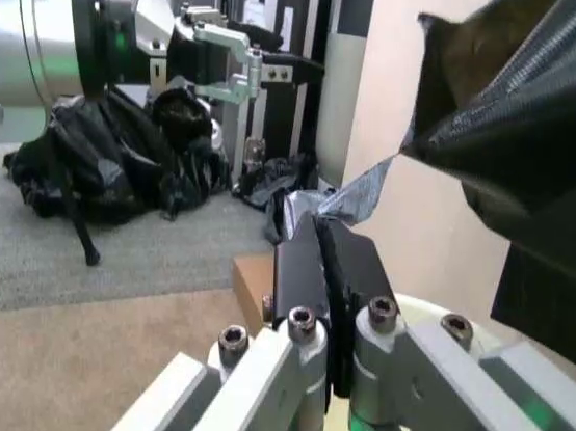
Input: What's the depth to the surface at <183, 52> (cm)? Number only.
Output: 25.7
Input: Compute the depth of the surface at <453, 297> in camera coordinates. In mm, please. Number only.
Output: 588
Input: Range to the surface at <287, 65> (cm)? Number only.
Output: 27.0
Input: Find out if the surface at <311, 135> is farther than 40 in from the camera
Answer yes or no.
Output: yes
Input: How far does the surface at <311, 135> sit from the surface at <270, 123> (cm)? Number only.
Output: 18.2
